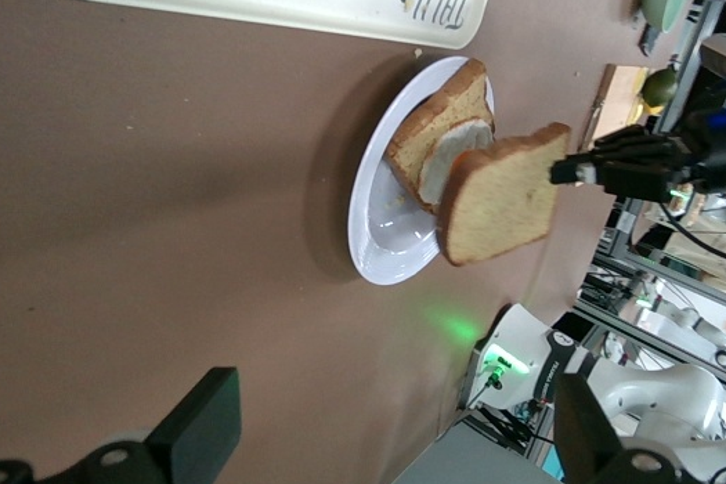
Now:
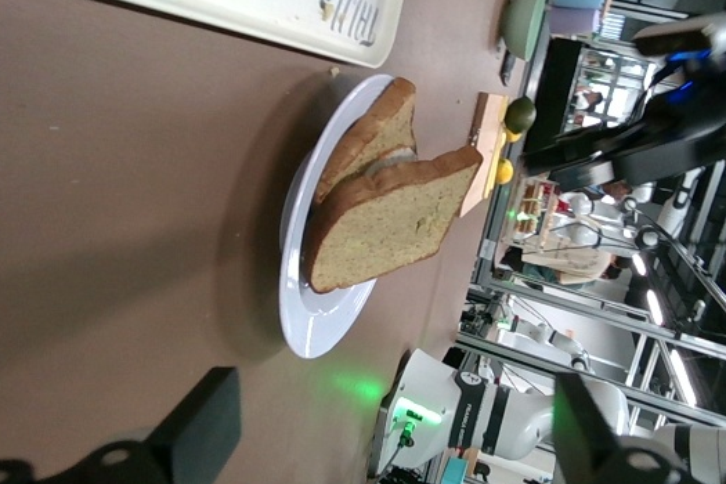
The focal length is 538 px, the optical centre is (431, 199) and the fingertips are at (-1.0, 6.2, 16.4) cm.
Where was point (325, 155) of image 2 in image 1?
[394, 123]
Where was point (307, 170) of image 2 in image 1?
[375, 134]
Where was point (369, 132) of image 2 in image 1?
[440, 105]
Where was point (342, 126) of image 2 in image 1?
[411, 101]
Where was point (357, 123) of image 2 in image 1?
[430, 98]
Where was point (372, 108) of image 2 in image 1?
[445, 85]
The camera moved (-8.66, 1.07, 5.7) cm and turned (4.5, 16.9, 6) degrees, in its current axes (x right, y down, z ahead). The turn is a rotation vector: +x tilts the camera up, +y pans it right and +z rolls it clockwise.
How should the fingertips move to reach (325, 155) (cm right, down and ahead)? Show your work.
Match in image 1: (394, 123)
Lens distortion: small
Corrected for the turn = (394, 123) rotated by (-4.5, -16.9, -6) degrees = (221, 175)
Disparity in x = 221 - 325 = -104 px
Pixels from centre = 221 - 431 = -210 px
Depth = (focal length * move right - pixels from centre * move ahead) / disparity = (538 * (-8.66) - (-210) * 5.7) / (-104) = (-4659.08 - (-1197)) / (-104) = -3462.08 / (-104) = 33.3 cm
Right of the camera = (x - centre x) * depth / focal length = (325 - 431) * 33.3 / 538 = -6.6 cm
Down from the camera = (y - centre y) * depth / focal length = (155 - 199) * 33.3 / 538 = -2.7 cm
Offset = (right, down, depth) - fingertips = (-6.6, -2.7, 33.3) - (-1.0, 6.2, 16.4) = (-5.6, -8.9, 16.9) cm
Is that point where the fingertips would close? no
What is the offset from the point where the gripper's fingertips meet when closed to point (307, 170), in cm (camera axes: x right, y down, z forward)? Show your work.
Match in image 1: (375, 134)
Lens distortion: small
Corrected for the turn = (375, 134) rotated by (-4.5, -16.9, -6) degrees = (201, 189)
Disparity in x = 201 - 307 = -106 px
Pixels from centre = 201 - 431 = -230 px
Depth = (focal length * move right - pixels from centre * move ahead) / disparity = (538 * (-8.66) - (-230) * 5.7) / (-106) = (-4659.08 - (-1311)) / (-106) = -3348.08 / (-106) = 31.6 cm
Right of the camera = (x - centre x) * depth / focal length = (307 - 431) * 31.6 / 538 = -7.3 cm
Down from the camera = (y - centre y) * depth / focal length = (170 - 199) * 31.6 / 538 = -1.7 cm
Offset = (right, down, depth) - fingertips = (-7.3, -1.7, 31.6) - (-1.0, 6.2, 16.4) = (-6.3, -7.9, 15.2) cm
Is that point where the fingertips would close? no
